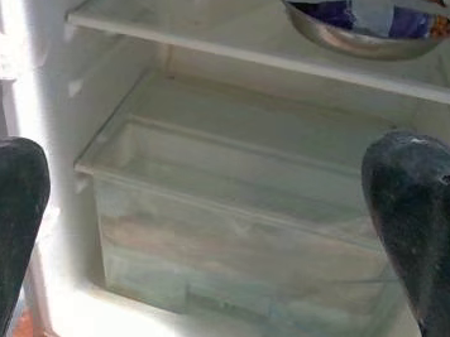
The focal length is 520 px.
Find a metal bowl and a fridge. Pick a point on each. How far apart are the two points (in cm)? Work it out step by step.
Metal bowl: at (344, 41), depth: about 41.9 cm
Fridge: at (206, 144), depth: about 64.5 cm
Gap in the image plane: about 13.4 cm
Depth gap = 64.5 - 41.9 = 22.6 cm
Straight-line distance = sqrt(gap in the image plane^2 + depth gap^2) = sqrt(13.4^2 + 22.6^2) = 26.3 cm
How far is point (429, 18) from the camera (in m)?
0.43
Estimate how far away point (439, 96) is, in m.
0.39
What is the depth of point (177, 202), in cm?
55.3
